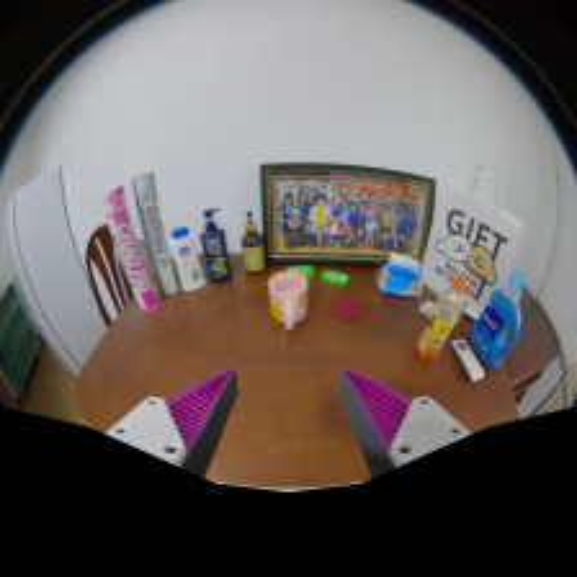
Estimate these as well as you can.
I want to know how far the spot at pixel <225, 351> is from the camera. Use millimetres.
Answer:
The spot at pixel <225, 351> sits about 495 millimetres away.
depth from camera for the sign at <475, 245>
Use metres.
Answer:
Approximately 0.474 metres.
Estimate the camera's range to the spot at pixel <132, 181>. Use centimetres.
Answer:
46.5 centimetres.
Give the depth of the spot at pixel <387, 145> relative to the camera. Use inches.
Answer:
The camera is 24.1 inches from the spot at pixel <387, 145>.
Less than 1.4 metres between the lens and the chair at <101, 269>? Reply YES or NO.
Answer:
YES.
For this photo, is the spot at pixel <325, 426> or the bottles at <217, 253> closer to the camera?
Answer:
That would be the spot at pixel <325, 426>.
